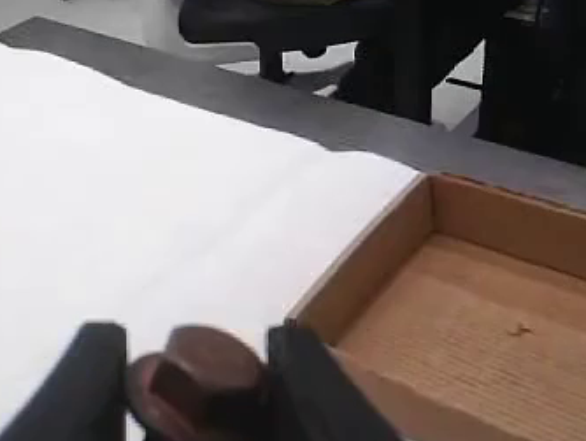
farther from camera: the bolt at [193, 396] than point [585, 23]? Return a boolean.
false
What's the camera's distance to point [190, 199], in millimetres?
Somewhere near 584 mm.
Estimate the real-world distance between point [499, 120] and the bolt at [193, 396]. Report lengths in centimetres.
169.2 cm
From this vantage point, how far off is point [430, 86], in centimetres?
The camera is 158.5 cm from point [430, 86].
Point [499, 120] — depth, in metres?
Estimated at 1.735 m.
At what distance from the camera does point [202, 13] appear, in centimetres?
Around 159.1 cm.
